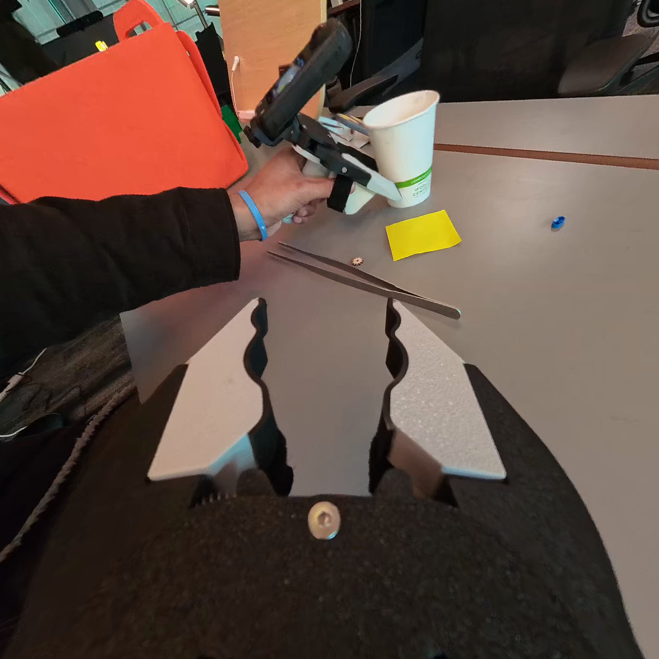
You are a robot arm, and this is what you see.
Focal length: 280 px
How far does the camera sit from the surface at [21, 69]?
164.6 cm.
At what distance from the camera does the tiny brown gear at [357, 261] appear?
35.3 cm.
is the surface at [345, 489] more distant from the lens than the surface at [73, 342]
No.
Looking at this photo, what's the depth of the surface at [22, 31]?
163.9 cm.
